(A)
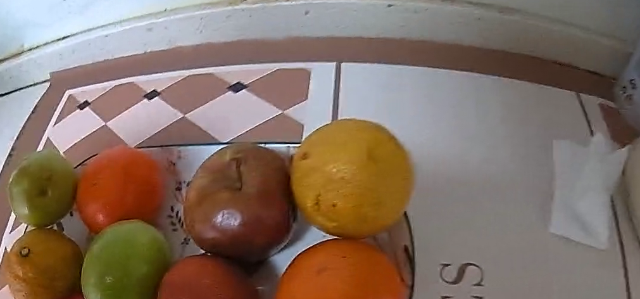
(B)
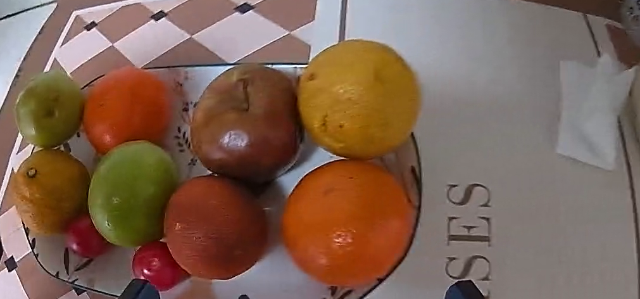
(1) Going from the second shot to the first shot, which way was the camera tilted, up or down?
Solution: Up.
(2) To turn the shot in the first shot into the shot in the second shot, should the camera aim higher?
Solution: No.
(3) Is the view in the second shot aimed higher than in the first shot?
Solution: No.
